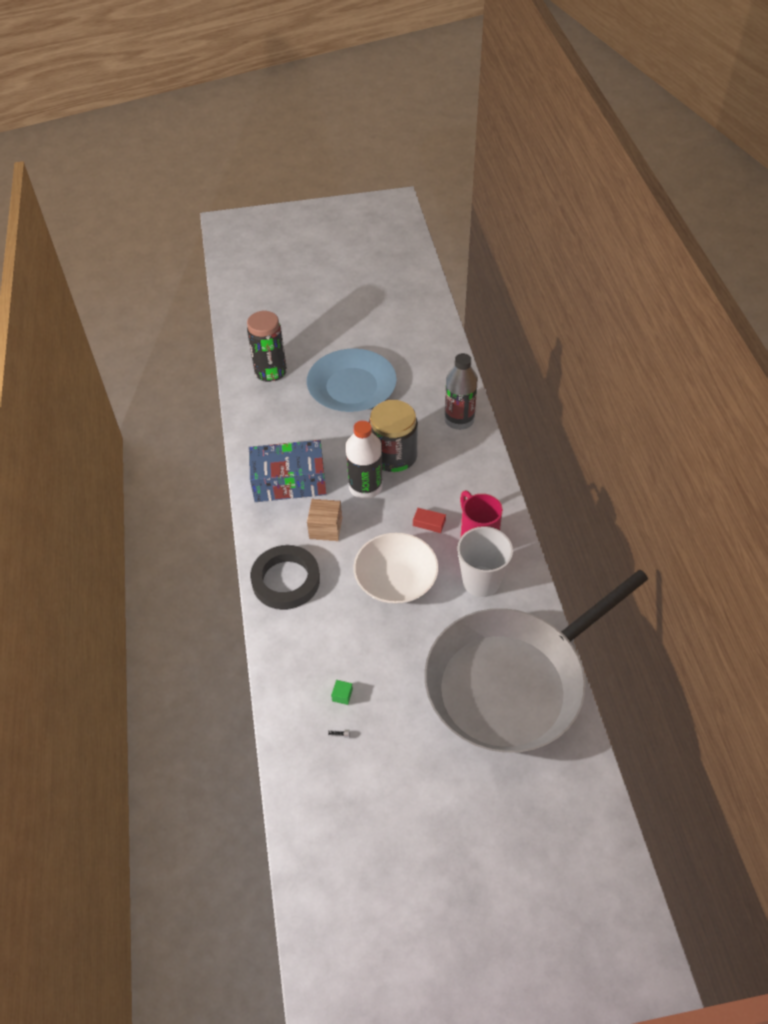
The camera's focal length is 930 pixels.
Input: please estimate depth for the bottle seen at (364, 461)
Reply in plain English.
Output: Looks like 5.2 feet.
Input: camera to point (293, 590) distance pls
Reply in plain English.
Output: 5.0 feet.
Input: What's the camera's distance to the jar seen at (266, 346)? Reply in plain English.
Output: Somewhere near 5.8 feet.
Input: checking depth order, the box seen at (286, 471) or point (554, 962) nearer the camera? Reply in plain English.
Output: Point (554, 962) is closer.
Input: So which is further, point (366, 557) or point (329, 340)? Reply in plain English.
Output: Point (329, 340) is farther.
